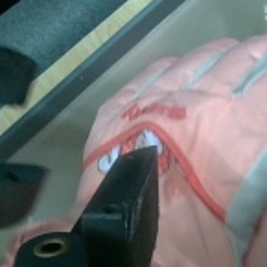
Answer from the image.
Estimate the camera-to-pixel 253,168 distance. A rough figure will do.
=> Approximately 5 inches.
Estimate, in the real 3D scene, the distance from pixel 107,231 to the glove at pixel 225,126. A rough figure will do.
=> Approximately 3 inches.
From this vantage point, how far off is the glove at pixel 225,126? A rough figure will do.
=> Approximately 5 inches.
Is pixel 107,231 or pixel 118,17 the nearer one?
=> Pixel 107,231.
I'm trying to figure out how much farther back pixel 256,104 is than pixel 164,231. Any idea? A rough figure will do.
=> Approximately 1 inch.
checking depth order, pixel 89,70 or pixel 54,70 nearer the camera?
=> Pixel 89,70.
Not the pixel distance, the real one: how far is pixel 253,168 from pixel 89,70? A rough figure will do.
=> Approximately 4 inches.
